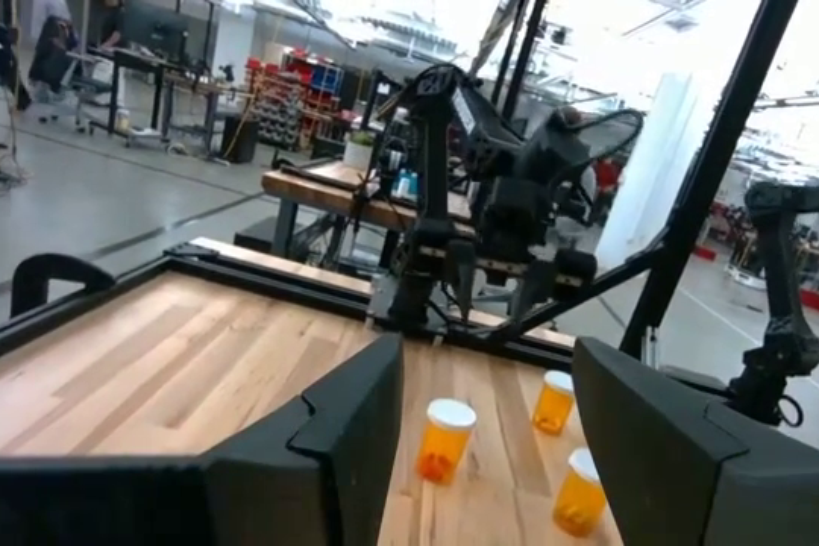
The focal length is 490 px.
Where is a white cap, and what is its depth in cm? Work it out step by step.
Pixel: (452, 414)
Endpoints: (428, 414), (475, 414)
Apparent size = 475 - 428 = 47 px
True size ≈ 4.6 cm
Distance = focal length * true size / apparent size = 490 * 4.6 / 47 = 48.0 cm
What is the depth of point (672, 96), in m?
4.436
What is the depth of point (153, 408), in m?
0.457
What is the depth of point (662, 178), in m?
4.504
